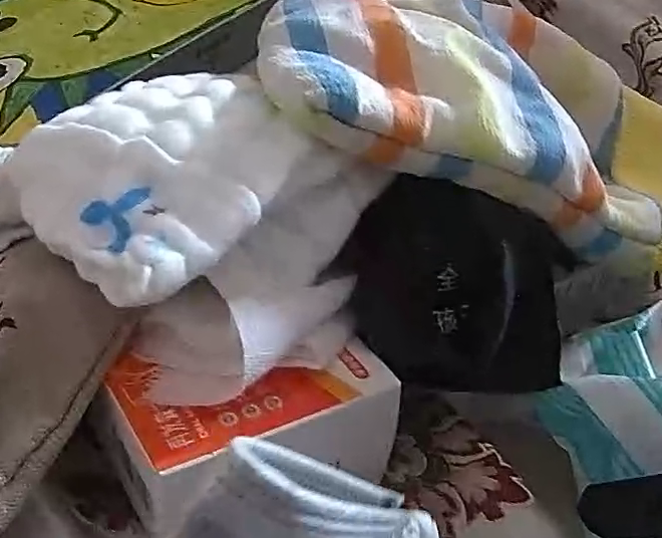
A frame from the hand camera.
I need the actual distance from the spot at (590,144) to the spot at (557,474), not the on-screen one. Reply in plain English. -> Somewhere around 5.2 inches.
Is the gap between the camera and the spot at (557,474) smaller than 6 inches? Return a boolean. -> false
How far back from the lens is the spot at (72,366)? Reply in plain English. -> Somewhere near 7.5 inches.
is the spot at (275,43) more distant from the lens than the spot at (590,144)
Return a boolean. -> false
depth from camera for the spot at (541,320)
Reply in plain English. -> Its depth is about 8.9 inches.
Distance, the spot at (541,320) to the spot at (135,373)? Reply in plain English. -> It's about 4.8 inches.
I'd like the distance from the camera to the spot at (135,373). Reply in plain English. -> Approximately 7.8 inches.
What is the distance between the camera and the spot at (418,353)? Reply in plain English. -> 8.6 inches, roughly.
